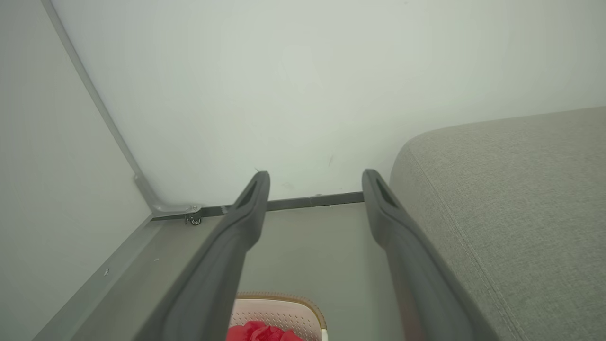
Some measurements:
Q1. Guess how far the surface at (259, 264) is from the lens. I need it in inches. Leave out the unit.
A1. 28.9

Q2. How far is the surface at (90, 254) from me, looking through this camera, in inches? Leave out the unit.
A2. 28.2

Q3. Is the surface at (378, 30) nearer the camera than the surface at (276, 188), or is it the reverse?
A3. surface at (378, 30)

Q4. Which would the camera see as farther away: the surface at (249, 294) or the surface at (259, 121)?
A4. surface at (259, 121)

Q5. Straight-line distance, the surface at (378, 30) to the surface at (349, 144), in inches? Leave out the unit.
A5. 13.1

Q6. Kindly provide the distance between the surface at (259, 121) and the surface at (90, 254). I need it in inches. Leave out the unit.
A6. 26.6

